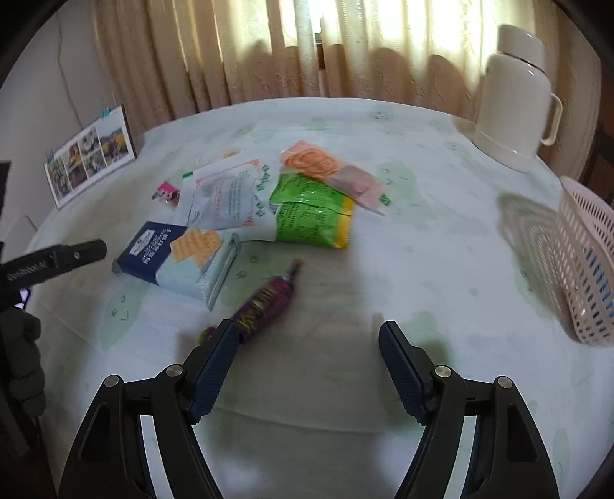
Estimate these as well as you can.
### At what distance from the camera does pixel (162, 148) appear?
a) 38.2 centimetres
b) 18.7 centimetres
a

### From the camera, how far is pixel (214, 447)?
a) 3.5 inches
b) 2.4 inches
a

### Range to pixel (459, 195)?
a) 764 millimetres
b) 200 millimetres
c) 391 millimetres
b

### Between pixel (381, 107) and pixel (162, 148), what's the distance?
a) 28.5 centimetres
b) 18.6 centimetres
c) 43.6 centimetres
c

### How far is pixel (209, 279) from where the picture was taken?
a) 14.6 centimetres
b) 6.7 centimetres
a

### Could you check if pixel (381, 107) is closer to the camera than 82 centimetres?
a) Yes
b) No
a

